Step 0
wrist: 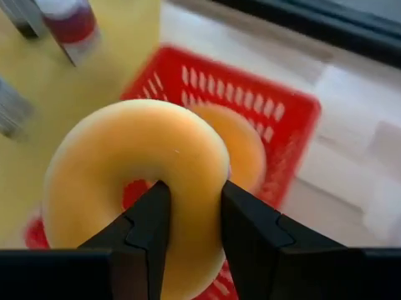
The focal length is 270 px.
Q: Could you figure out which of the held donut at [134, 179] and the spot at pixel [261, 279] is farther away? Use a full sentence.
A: Ranking the held donut at [134, 179] and the spot at pixel [261, 279] by depth, the farther comes out as the held donut at [134, 179].
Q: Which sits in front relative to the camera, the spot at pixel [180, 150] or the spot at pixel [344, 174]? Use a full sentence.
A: Between the spot at pixel [344, 174] and the spot at pixel [180, 150], the nearer to the camera turns out to be the spot at pixel [180, 150].
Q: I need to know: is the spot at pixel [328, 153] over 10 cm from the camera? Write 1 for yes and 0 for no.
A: 1
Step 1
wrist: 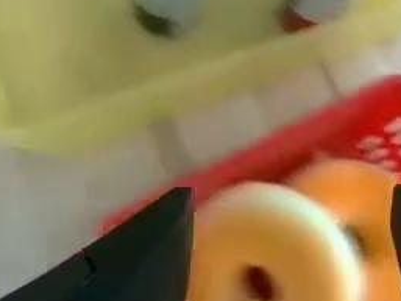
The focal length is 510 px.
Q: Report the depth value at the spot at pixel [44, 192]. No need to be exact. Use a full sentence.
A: The distance from the camera to the spot at pixel [44, 192] is 25 cm.
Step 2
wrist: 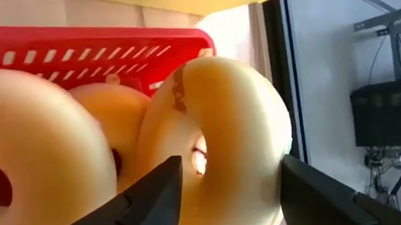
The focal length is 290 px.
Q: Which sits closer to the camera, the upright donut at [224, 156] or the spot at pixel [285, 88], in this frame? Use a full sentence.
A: Looking at the upright donut at [224, 156] and the spot at pixel [285, 88], the camera sits closer to the upright donut at [224, 156].
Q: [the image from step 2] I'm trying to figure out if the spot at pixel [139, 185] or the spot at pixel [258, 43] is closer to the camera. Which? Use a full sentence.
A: Checking the spot at pixel [139, 185] against the spot at pixel [258, 43], the one with less depth is the spot at pixel [139, 185].
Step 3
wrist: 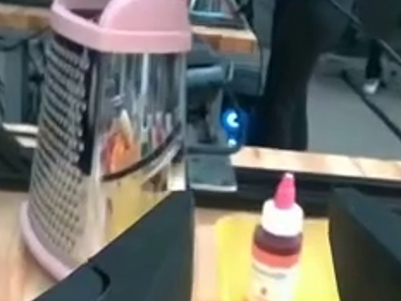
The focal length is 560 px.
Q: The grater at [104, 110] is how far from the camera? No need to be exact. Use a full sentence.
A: Measured from the camera, the grater at [104, 110] is 39 cm away.
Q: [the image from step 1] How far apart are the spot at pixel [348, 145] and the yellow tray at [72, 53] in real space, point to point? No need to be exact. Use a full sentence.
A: The spot at pixel [348, 145] and the yellow tray at [72, 53] are 15 cm apart.
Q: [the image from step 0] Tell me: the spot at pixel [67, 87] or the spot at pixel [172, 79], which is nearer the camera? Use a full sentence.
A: Between the spot at pixel [67, 87] and the spot at pixel [172, 79], the one that comes first in depth is the spot at pixel [172, 79].
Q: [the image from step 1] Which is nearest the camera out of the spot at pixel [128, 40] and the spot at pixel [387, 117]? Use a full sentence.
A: Between the spot at pixel [128, 40] and the spot at pixel [387, 117], the one that comes first in depth is the spot at pixel [387, 117].
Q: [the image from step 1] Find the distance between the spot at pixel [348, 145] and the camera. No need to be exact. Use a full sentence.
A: By my estimate, the spot at pixel [348, 145] is 25 cm from the camera.
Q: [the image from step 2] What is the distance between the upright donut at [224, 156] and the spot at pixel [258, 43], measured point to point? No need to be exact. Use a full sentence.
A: As the crow flies, the upright donut at [224, 156] to the spot at pixel [258, 43] is 19 cm.
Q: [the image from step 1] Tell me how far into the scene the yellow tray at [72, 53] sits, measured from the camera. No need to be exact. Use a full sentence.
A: Measured from the camera, the yellow tray at [72, 53] is 27 cm away.
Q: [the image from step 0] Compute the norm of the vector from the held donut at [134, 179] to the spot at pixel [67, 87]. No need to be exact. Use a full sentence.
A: The Euclidean distance from the held donut at [134, 179] to the spot at pixel [67, 87] measures 18 cm.
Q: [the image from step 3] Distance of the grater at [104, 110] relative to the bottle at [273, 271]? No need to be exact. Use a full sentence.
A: As the crow flies, the bottle at [273, 271] to the grater at [104, 110] is 16 cm.
